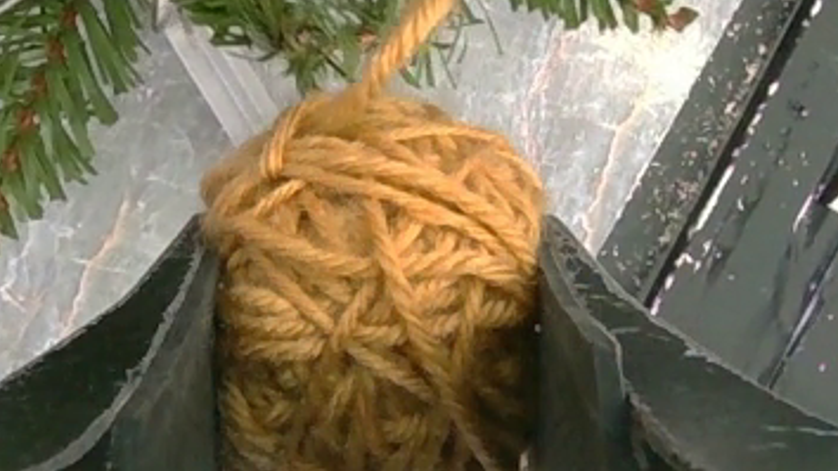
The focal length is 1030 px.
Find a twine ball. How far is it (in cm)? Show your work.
Pixel: (370, 221)
Endpoints: (220, 278), (536, 253)
Size in pixels = √((536 − 220)² + (278 − 253)²) = 317 px
Actual size ≈ 3.7 cm
Distance from the camera = focal length × actual size / size in pixels = 1030 × 3.7 / 317 = 12.0 cm
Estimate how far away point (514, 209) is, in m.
0.12
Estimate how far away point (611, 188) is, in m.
0.44
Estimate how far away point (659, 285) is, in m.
0.44
